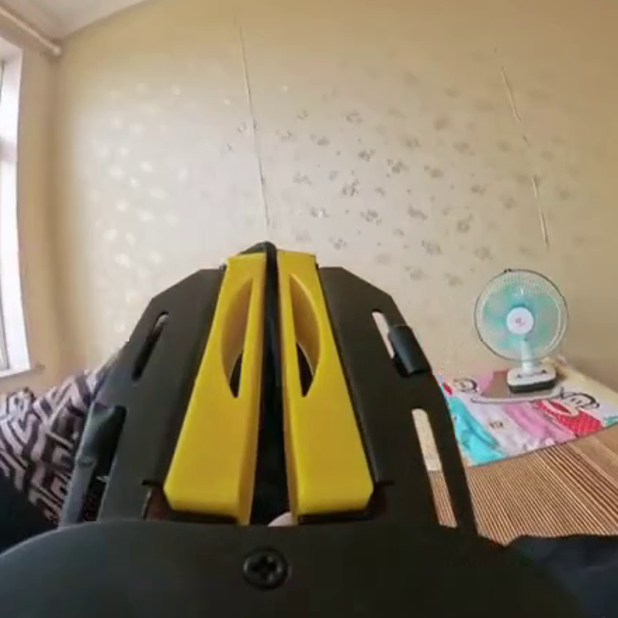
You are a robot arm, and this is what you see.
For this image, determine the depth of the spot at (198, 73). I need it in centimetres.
205.7 cm from the camera.

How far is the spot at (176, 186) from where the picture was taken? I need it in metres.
2.141 m from the camera.

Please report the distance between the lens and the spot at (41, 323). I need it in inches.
Around 85.1 in.

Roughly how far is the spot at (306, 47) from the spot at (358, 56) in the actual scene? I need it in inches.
Around 12.2 in, point to point.

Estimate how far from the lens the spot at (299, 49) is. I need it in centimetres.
About 191.7 cm.

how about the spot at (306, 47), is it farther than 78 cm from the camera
yes

